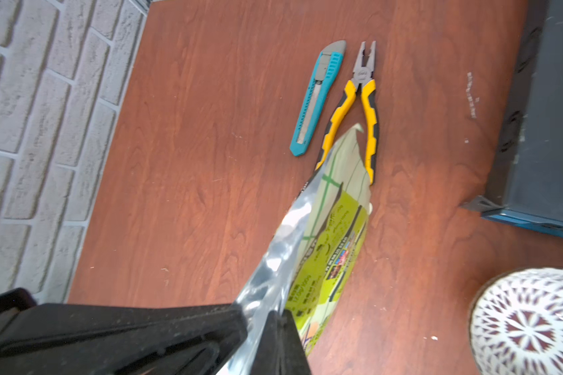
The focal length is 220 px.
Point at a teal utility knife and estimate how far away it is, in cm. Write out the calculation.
Pixel: (329, 60)
Endpoints: (292, 153), (337, 41)
Span in the image = √((337 - 292)² + (153 - 41)²) = 121 px
Real span ≈ 16.3 cm
Depth = focal length × real span / span in the image = 220 × 16.3 / 121 = 29.6 cm
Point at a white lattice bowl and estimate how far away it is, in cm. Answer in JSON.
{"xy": [541, 320], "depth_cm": 18.2}
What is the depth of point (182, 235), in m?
0.384
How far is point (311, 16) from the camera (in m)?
0.358
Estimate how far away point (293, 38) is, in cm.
36.5
